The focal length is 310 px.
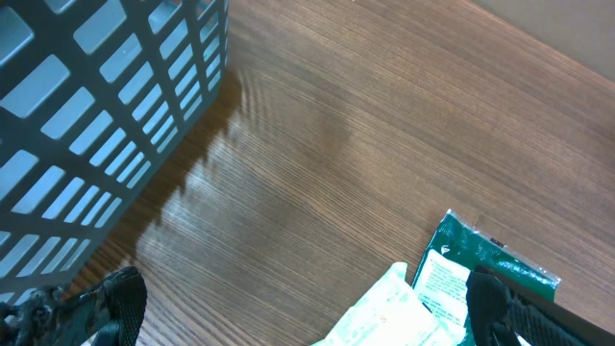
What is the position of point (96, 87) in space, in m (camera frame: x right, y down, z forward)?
(-0.106, -0.043, 0.155)

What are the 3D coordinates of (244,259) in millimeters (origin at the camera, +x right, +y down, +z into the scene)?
(-60, 80, 293)

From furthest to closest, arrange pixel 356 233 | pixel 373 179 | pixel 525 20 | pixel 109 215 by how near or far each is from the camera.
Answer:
pixel 525 20, pixel 373 179, pixel 356 233, pixel 109 215

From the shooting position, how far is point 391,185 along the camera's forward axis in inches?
13.20

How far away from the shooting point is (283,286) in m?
0.289

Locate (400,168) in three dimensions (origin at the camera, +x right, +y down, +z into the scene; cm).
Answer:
(10.1, -0.5, 34.3)

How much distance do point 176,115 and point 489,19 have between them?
0.437m

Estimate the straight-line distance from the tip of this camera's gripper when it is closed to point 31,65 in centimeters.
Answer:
13.0

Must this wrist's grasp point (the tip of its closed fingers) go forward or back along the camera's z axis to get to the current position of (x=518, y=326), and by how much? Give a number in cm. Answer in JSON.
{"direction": "back", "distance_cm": 2.4}

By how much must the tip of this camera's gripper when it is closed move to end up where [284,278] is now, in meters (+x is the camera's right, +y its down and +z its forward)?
(-0.021, 0.064, 0.197)

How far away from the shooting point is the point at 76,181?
0.184 m

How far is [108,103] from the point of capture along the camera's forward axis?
170 mm

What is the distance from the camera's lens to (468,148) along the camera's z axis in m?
0.362

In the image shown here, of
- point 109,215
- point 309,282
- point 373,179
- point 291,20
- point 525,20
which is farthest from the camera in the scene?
point 525,20

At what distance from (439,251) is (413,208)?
0.050 meters

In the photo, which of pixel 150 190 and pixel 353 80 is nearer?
pixel 150 190

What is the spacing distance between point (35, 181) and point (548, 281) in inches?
17.03

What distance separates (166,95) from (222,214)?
12.6cm

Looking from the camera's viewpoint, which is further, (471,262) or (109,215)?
(471,262)

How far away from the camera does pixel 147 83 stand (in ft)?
0.635

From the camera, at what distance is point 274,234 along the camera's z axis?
30.3cm

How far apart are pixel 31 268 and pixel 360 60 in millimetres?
363

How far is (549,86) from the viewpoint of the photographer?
408 millimetres

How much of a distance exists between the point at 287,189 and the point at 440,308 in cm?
18.7

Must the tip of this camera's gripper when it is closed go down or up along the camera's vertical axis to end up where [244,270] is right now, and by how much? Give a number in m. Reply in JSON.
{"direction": "down", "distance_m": 0.056}

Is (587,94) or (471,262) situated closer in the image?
(471,262)

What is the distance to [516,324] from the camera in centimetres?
7.2
